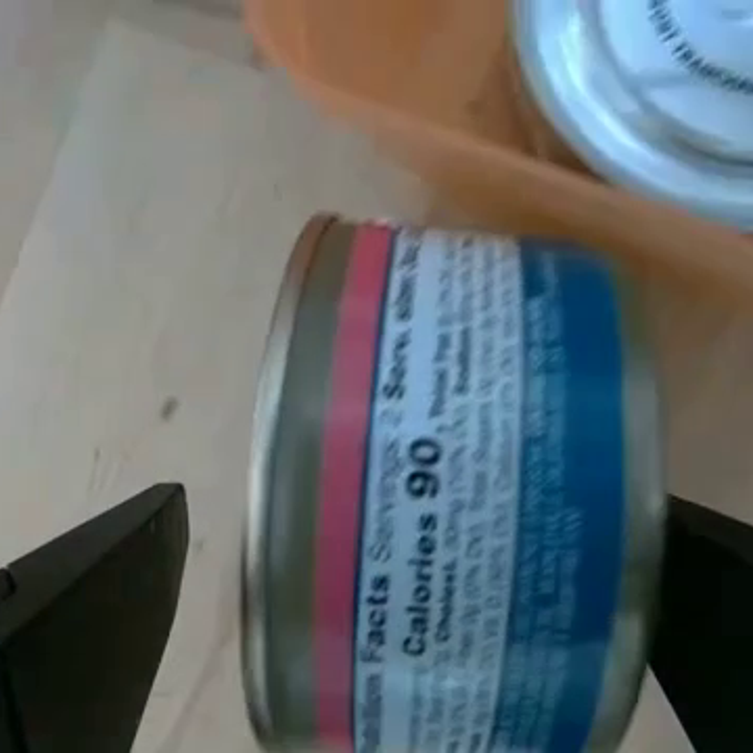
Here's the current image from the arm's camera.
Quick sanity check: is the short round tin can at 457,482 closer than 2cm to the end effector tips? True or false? False.
